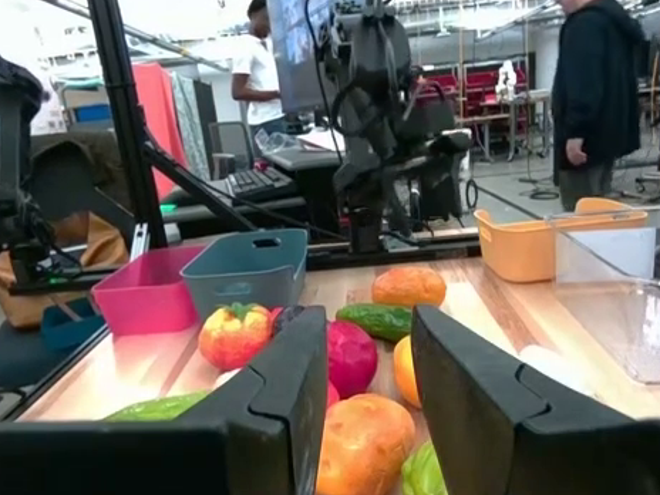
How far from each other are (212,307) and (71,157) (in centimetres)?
124.1

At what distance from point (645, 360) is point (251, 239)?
0.55m

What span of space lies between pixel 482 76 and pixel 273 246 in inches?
187.93

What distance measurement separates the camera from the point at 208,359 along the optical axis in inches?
18.79

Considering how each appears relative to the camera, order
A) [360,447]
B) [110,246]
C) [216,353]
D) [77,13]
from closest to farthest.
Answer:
[360,447], [216,353], [110,246], [77,13]

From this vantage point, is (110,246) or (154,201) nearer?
(154,201)

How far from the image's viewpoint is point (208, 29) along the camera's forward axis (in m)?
4.65

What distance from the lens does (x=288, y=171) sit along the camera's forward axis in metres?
1.14

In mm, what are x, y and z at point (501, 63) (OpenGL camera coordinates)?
(1785, 1919, -4810)

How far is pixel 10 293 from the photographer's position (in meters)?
0.81

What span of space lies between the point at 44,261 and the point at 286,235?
45.1 centimetres

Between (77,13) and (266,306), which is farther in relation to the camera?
(77,13)

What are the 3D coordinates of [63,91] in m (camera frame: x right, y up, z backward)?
(-2.354, 1.374, -4.019)

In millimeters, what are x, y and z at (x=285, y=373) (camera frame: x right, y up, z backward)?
(-7, -19, -71)

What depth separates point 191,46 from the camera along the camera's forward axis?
4.70 m

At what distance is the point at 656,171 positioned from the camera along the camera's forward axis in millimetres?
4368

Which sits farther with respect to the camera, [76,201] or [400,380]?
[76,201]

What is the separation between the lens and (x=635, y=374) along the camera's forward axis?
40.3cm

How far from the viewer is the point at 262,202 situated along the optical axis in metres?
1.09

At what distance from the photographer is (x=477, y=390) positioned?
0.07 m

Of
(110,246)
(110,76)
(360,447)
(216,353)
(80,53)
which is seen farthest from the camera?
(80,53)

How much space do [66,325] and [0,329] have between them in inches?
12.52

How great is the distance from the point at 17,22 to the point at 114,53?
13.351ft
